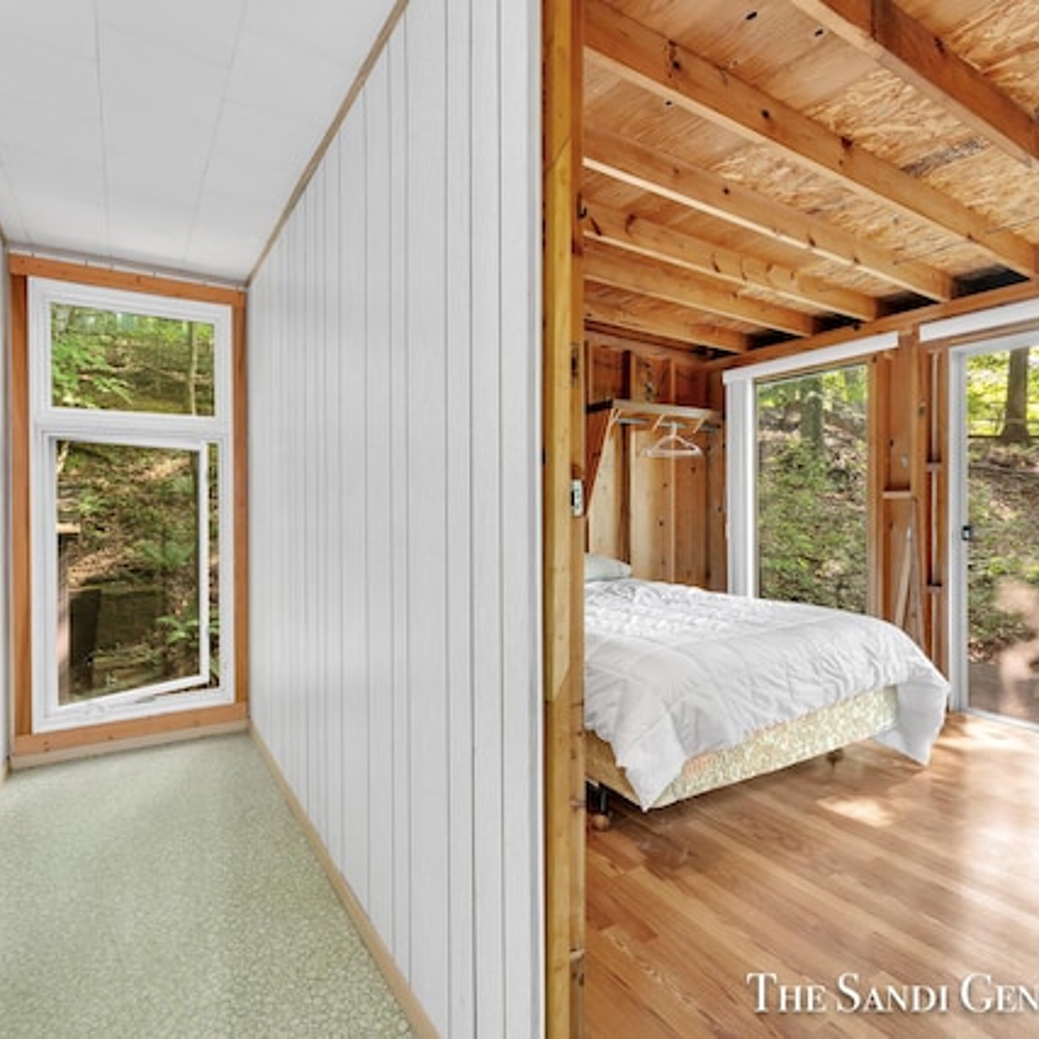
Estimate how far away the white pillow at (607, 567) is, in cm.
427.1
